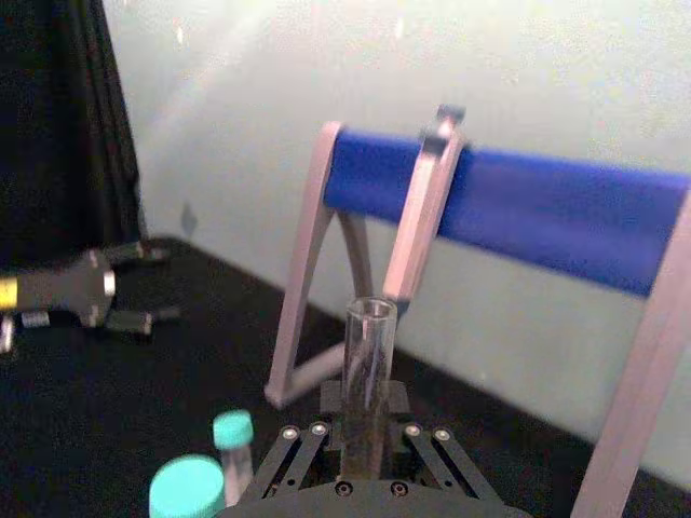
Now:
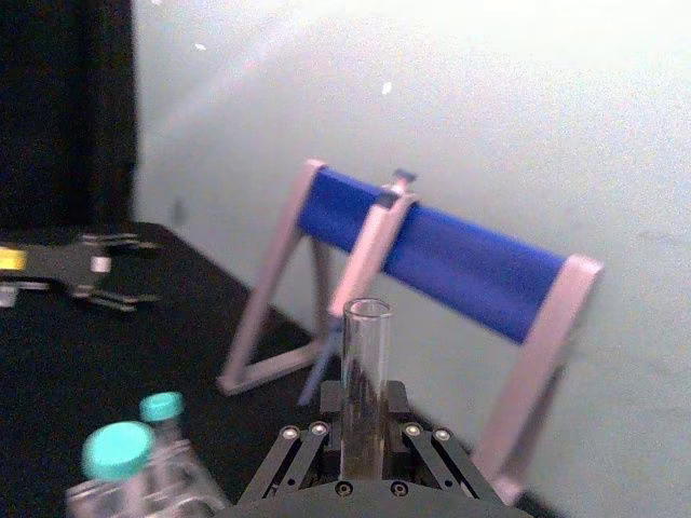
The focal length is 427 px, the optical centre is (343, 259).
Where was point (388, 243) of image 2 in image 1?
[441, 201]
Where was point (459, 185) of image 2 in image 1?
[504, 124]
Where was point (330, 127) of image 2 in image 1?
[339, 91]
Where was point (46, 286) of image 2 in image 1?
[54, 317]
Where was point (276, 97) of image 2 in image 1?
[272, 70]
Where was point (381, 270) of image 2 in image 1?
[438, 235]
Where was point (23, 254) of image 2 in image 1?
[20, 283]
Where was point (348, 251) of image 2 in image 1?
[390, 222]
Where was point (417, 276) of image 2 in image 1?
[484, 235]
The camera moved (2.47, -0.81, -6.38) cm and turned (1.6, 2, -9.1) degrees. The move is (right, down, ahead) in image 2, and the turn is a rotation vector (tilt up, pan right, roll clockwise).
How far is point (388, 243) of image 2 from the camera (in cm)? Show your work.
Match in image 1: (441, 201)
Lens distortion: small
Without the rotation = (441, 201) rotated by (-1.6, -2, 9.1) degrees = (432, 228)
Disparity in x = 432 - 388 = 44 px
Pixels from centre = 432 - 343 = 89 px
Depth = (focal length * move right - pixels from centre * move ahead) / disparity = (427 * 2.47 - 89 * (-6.38)) / 44 = (1054.69 - (-567.82)) / 44 = 1622.51 / 44 = 36.9 cm
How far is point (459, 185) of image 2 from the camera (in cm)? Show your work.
Match in image 1: (504, 124)
Lens distortion: small
Without the rotation = (504, 124) rotated by (-1.6, -2, 9.1) degrees = (504, 164)
Disparity in x = 504 - 459 = 45 px
Pixels from centre = 504 - 343 = 161 px
Depth = (focal length * move right - pixels from centre * move ahead) / disparity = (427 * 2.47 - 161 * (-6.38)) / 45 = (1054.69 - (-1027.18)) / 45 = 2081.87 / 45 = 46.3 cm
